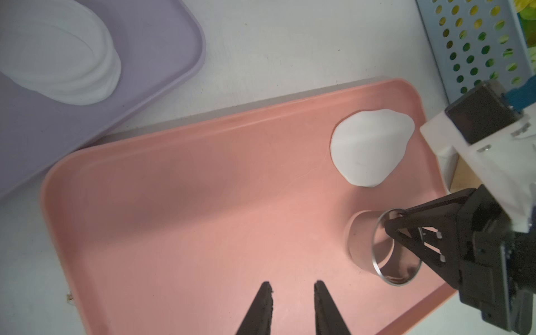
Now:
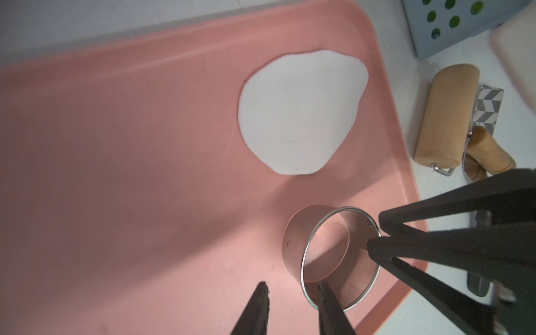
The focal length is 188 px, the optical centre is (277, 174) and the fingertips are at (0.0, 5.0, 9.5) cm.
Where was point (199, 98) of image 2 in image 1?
[309, 133]
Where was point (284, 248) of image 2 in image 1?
[350, 237]
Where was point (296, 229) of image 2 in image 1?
[361, 224]
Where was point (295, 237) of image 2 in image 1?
[361, 229]
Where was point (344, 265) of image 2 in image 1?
[395, 253]
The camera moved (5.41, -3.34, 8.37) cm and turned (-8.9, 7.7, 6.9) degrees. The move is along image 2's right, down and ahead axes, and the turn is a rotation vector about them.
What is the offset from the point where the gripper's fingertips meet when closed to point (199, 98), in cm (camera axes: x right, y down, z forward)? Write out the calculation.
In image 1: (309, 133)
Lens distortion: small
With the camera's turn undone = (309, 133) rotated by (8.9, -7.7, -6.9) degrees = (277, 100)
Shift in x = 277 − 199 = 78 px
Pixels from centre = 277 − 277 = 0 px
Depth = (focal length × move right − pixels from centre × move ahead) ÷ shift = (188 × 5.41 − 0 × 8.37) ÷ 78 = (1017.08 − 0) ÷ 78 = 1017.08 ÷ 78 = 13.0 cm
Right of the camera ≈ -5.5 cm
Down from the camera ≈ -5.0 cm
Offset = (right, down, depth) − fingertips = (-5.5, -5.0, 13.0) − (0.0, 5.0, 9.5) = (-5.5, -10.0, 3.5) cm
Between the fingers? no
